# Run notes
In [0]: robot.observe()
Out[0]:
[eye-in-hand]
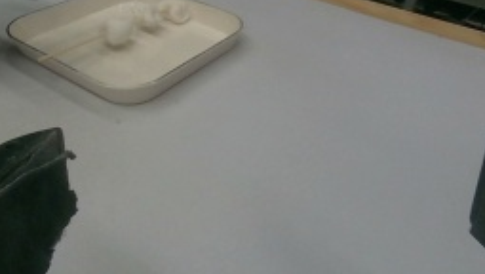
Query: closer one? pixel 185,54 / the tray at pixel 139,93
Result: tray at pixel 139,93
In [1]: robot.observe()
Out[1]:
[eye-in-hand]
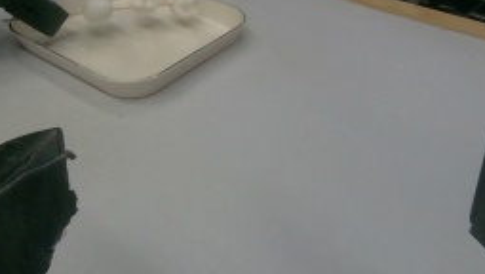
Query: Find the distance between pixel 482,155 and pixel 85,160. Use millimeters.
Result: 241
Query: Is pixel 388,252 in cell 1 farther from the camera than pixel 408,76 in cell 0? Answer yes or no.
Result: no
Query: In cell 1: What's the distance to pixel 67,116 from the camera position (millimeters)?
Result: 259
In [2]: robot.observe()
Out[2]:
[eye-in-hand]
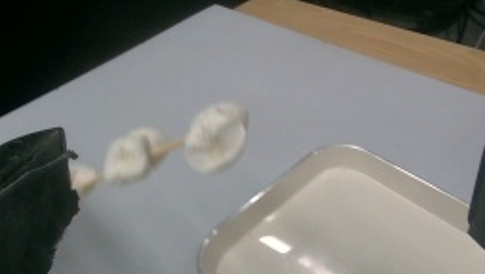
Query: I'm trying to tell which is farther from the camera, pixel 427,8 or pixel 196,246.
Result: pixel 427,8
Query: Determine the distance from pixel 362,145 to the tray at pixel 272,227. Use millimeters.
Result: 105
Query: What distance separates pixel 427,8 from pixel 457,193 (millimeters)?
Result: 1389
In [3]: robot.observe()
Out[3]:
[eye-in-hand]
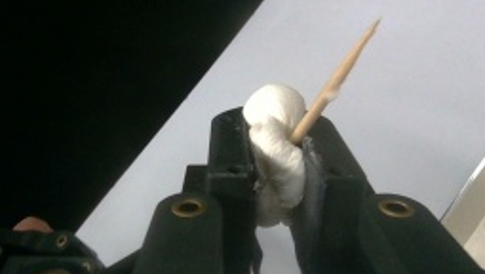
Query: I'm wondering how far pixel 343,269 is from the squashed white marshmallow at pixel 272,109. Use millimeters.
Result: 41
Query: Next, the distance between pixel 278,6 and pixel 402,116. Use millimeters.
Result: 227
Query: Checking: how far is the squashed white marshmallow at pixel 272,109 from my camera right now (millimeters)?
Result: 104
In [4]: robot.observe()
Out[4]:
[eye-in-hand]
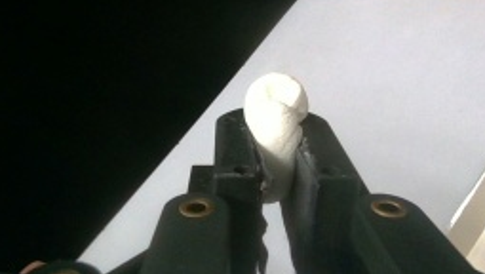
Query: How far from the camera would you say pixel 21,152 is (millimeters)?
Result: 891
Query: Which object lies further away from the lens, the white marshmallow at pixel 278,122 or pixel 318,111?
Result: pixel 318,111
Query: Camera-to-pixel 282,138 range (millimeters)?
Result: 92
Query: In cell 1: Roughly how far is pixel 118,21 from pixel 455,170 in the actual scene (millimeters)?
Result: 288
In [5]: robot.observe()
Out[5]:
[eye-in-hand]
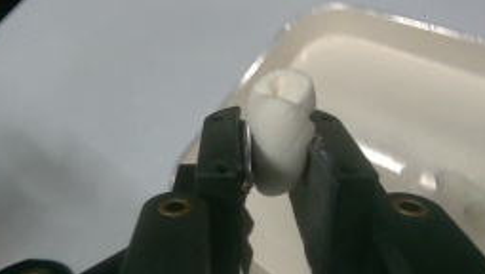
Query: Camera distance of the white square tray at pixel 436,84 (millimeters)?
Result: 209
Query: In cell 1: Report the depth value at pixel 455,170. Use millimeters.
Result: 249
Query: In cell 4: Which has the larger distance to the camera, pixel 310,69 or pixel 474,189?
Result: pixel 310,69
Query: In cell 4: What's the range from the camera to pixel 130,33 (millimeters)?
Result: 937
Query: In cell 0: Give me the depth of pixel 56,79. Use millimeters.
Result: 295
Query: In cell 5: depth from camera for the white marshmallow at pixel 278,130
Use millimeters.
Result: 92
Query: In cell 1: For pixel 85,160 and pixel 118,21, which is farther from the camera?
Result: pixel 118,21
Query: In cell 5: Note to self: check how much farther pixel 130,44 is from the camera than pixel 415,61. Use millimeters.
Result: 98
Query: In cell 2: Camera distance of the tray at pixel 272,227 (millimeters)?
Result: 290
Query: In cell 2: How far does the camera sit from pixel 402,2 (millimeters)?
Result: 1499
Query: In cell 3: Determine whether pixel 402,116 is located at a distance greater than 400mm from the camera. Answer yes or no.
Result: no
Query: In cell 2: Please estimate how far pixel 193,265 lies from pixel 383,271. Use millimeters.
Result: 121
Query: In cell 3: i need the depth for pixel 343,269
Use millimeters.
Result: 82
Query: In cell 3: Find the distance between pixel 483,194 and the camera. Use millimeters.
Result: 205
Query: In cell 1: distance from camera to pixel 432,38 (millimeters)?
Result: 384
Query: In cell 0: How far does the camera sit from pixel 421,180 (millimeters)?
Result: 247
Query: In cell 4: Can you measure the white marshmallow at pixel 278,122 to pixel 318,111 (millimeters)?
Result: 288
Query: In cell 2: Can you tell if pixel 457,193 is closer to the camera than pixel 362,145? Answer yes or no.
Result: yes
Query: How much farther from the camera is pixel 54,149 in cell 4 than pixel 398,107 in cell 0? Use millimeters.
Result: 613
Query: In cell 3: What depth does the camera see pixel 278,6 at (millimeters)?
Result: 447
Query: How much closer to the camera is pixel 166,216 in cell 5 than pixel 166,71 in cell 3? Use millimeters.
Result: 822
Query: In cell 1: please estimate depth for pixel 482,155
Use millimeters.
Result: 262
